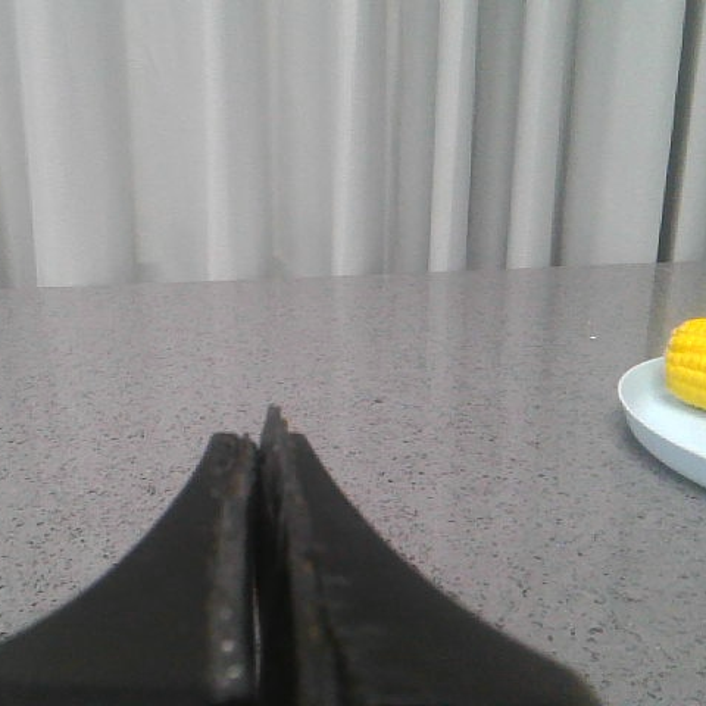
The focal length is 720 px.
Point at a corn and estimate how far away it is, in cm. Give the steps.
Pixel: (699, 344)
Endpoints: (697, 319), (697, 406)
Apparent size = 406 - 319 = 87 px
Actual size: about 4.8 cm
Distance from the camera = focal length * actual size / apparent size = 720 * 4.8 / 87 = 39.7 cm
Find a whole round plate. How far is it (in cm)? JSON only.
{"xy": [693, 433], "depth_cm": 37.6}
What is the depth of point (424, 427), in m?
0.40
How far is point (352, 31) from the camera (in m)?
0.69
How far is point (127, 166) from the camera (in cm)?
73.5
